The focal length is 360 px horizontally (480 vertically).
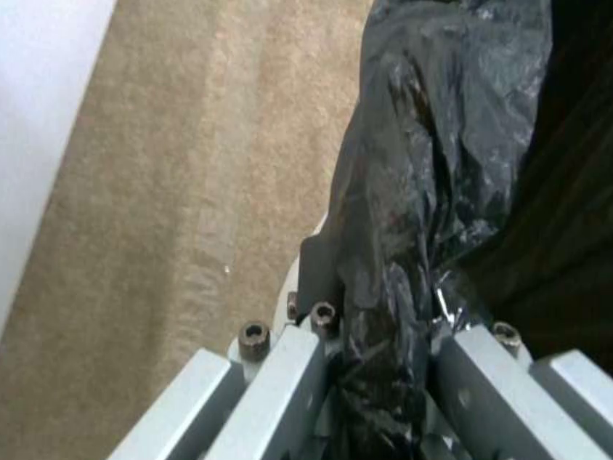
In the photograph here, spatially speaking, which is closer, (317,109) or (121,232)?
(121,232)

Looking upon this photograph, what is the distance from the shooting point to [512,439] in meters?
0.07

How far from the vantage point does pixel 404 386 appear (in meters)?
0.09

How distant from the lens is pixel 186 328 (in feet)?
1.32

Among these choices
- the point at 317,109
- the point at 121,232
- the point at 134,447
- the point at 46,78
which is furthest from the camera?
the point at 317,109

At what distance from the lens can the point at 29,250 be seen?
1.165ft

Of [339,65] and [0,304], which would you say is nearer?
[0,304]

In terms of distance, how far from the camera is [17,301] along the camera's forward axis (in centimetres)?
35.9

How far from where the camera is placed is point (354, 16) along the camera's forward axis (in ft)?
2.26

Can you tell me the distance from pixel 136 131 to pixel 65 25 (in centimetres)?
11.7

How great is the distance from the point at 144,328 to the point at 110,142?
181 millimetres

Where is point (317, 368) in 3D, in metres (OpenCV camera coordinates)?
(0.003, 0.026, 0.088)

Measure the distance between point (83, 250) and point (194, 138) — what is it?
0.551 feet

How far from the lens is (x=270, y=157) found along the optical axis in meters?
0.52

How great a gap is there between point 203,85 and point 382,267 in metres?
0.48

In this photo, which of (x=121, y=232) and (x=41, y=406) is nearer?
(x=41, y=406)

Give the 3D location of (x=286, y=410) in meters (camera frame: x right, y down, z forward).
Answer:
(-0.004, 0.028, 0.073)

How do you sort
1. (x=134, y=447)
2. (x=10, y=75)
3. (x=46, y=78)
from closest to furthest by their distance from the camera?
1. (x=134, y=447)
2. (x=10, y=75)
3. (x=46, y=78)

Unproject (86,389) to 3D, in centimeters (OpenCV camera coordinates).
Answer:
(-21.5, 11.8, 35.5)

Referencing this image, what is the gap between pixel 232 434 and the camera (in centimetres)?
6.8

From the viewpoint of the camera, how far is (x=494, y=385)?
0.236ft

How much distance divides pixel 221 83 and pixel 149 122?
4.47 inches

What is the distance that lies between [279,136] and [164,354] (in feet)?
0.91
